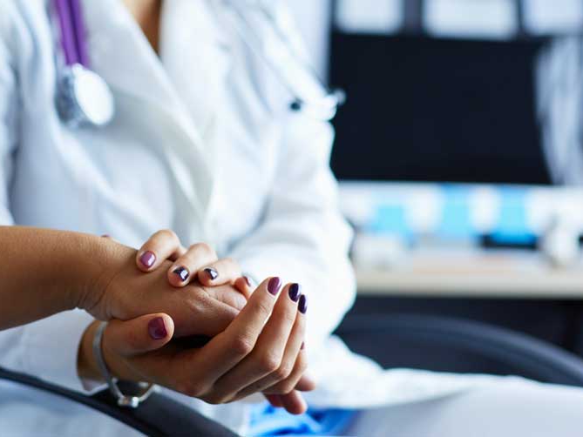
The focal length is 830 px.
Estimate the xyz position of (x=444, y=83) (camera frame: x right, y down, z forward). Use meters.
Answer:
(0.38, -0.33, 2.07)

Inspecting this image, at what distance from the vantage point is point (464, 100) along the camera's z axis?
209cm

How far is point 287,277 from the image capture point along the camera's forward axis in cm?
91

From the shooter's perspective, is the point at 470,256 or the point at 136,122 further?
the point at 470,256

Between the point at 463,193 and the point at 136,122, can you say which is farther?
the point at 463,193

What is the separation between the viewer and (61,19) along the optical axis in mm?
928

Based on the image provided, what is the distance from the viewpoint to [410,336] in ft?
3.94

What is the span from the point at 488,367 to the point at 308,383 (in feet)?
5.01

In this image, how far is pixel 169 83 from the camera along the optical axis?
0.96 m

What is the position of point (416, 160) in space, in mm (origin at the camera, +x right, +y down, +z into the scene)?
(307, -142, 2049)

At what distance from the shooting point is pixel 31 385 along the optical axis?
2.60 ft

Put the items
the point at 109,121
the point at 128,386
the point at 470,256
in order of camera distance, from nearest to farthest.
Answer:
the point at 128,386
the point at 109,121
the point at 470,256

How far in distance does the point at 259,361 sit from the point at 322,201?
44cm

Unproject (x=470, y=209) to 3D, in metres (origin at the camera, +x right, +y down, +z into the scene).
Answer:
(0.45, -0.02, 2.10)

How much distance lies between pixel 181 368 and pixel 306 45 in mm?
1632

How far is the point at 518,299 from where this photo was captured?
92.6 inches

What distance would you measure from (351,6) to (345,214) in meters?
0.60

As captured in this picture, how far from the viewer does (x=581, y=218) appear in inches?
86.1

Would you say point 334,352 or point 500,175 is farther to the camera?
point 500,175

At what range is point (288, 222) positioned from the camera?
1.03 m

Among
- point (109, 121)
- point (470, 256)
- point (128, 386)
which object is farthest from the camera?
point (470, 256)

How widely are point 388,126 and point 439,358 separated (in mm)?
674

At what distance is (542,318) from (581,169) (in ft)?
1.41
